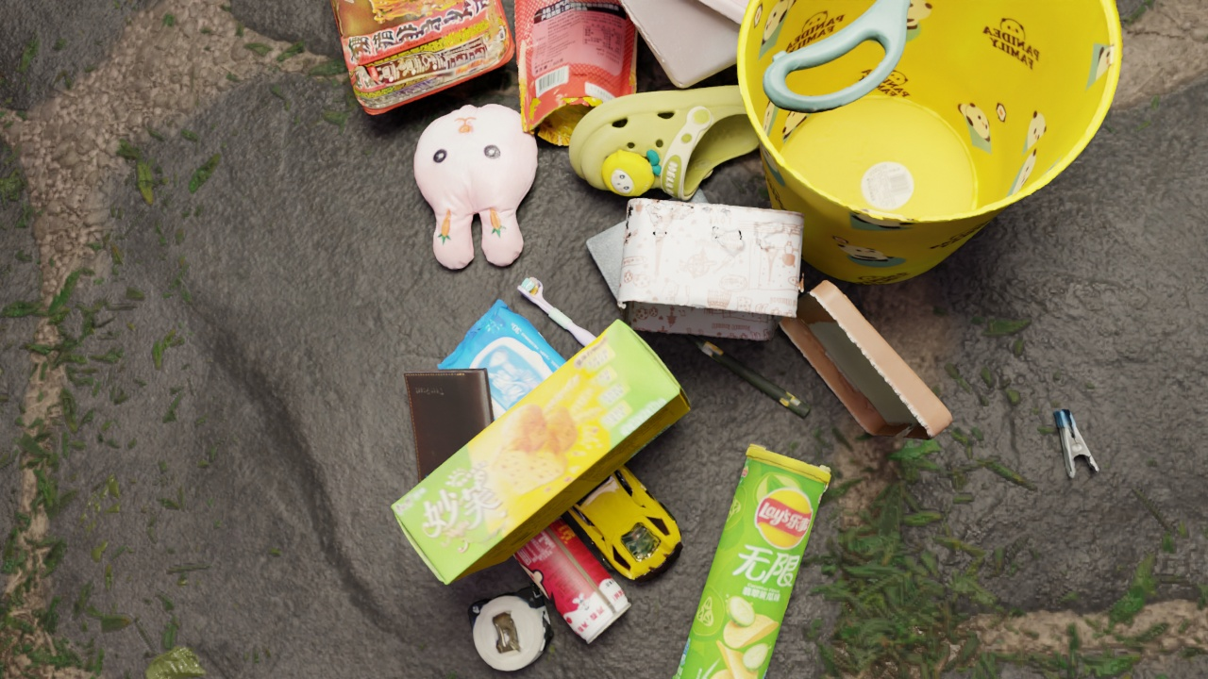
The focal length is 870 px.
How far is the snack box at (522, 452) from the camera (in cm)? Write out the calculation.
Opposite edges: (416, 553), (659, 356)
True size ≈ 23.6 cm
Apparent size = √((659 - 416)² + (553 - 356)²) = 313 px
Distance from the camera = focal length · true size / apparent size = 870 · 23.6 / 313 = 65.6 cm
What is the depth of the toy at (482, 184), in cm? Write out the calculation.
Opposite edges: (465, 105), (465, 267)
True size ≈ 15.6 cm
Apparent size = 267 - 105 = 162 px
Distance from the camera = focal length · true size / apparent size = 870 · 15.6 / 162 = 83.8 cm
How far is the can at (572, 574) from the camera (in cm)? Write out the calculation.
Opposite edges: (537, 535), (611, 625)
True size ≈ 10.1 cm
Apparent size = √((611 - 537)² + (625 - 535)²) = 117 px
Distance from the camera = focal length · true size / apparent size = 870 · 10.1 / 117 = 75.1 cm
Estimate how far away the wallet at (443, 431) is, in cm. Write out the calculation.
Opposite edges: (423, 371), (422, 479)
True size ≈ 9.8 cm
Apparent size = √((423 - 422)² + (479 - 371)²) = 108 px
Distance from the camera = focal length · true size / apparent size = 870 · 9.8 / 108 = 78.9 cm
